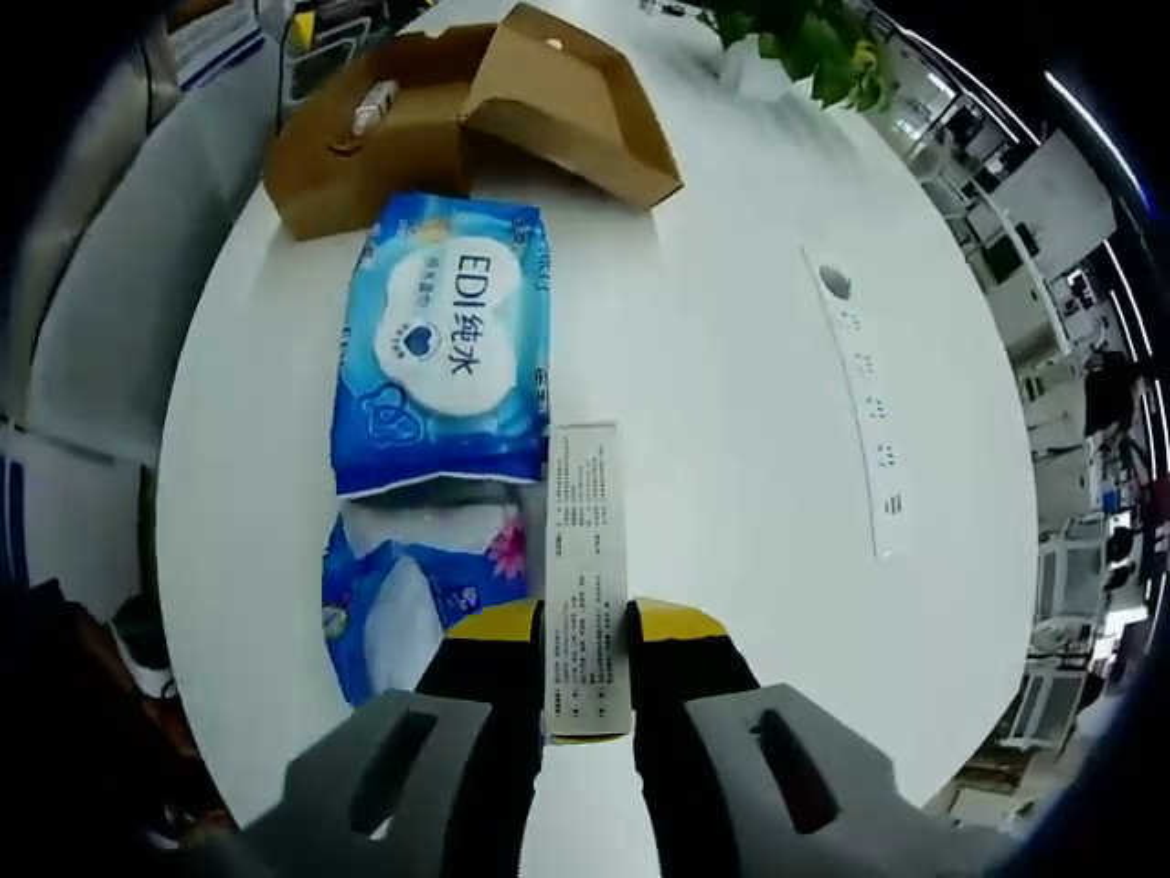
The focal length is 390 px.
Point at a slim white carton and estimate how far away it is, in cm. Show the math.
Location: (585, 567)
Edges: (545, 583), (626, 583)
Size in the image = 626 - 545 = 81 px
Physical size ≈ 2.6 cm
Depth = focal length * physical size / size in the image = 390 * 2.6 / 81 = 12.5 cm
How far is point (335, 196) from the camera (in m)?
0.193
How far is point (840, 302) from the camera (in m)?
0.289
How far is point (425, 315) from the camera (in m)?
0.177
